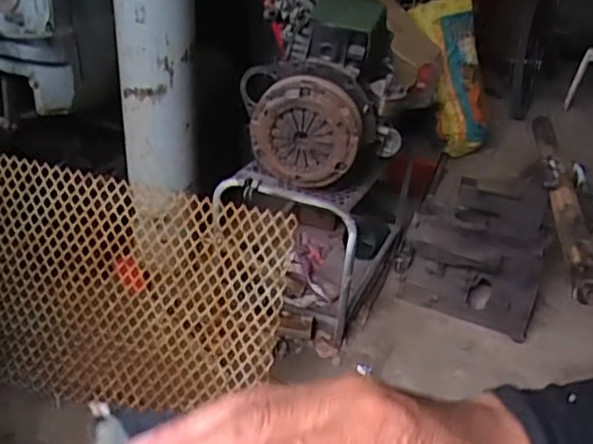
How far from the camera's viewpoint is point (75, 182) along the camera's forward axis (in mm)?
1669

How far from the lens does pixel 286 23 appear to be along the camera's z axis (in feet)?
6.39

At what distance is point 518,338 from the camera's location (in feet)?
6.97

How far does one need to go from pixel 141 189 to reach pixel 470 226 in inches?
43.22

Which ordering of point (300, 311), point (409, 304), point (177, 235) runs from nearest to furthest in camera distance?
point (177, 235)
point (300, 311)
point (409, 304)

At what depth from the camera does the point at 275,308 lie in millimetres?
1651

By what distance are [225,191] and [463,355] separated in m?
0.92

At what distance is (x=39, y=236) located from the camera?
1.73 m

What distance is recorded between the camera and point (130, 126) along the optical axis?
2053 millimetres

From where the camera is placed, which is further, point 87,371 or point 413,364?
point 413,364

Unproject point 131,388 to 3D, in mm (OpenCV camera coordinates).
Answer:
(-438, 442, 1698)

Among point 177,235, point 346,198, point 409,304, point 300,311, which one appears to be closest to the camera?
point 177,235

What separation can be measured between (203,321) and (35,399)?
519 mm

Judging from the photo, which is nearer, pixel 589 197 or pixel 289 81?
pixel 289 81

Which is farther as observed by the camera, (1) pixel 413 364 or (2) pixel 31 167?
(1) pixel 413 364

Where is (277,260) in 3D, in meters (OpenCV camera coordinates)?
(-0.048, 0.096, 1.604)

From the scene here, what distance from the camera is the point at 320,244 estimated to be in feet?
7.96

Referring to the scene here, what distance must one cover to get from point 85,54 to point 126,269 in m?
0.88

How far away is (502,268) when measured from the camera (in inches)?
82.33

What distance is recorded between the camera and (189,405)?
1665 millimetres

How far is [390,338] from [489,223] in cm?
49.6

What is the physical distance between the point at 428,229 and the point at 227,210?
842mm

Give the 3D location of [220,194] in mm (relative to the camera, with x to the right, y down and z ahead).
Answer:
(-228, -84, 1930)
